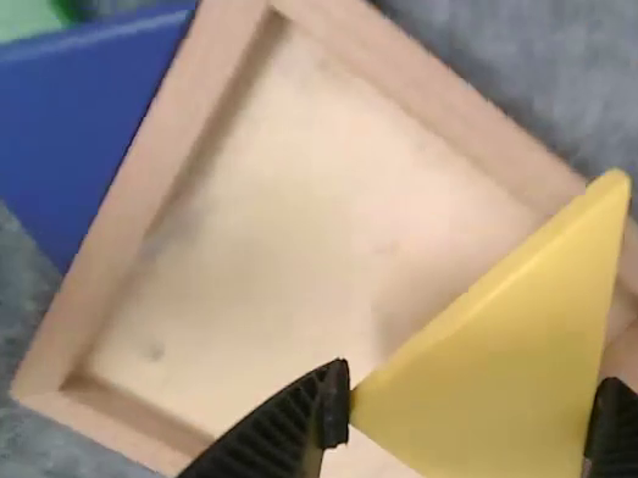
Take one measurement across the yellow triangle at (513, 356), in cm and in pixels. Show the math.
True size ≈ 3.8 cm
Edge pixels: (411, 338), (598, 372)
Size in the image = √((598 − 411)² + (372 − 338)²) = 190 px
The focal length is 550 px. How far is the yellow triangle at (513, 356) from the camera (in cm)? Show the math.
Distance = focal length × true size ÷ size in the image = 550 × 3.8 ÷ 190 = 11.0 cm
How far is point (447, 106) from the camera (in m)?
0.114
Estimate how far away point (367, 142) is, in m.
0.127
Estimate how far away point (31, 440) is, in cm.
15.7
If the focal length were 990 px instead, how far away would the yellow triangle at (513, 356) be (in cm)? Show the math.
Distance = focal length × true size ÷ size in the image = 990 × 3.8 ÷ 190 = 19.8 cm
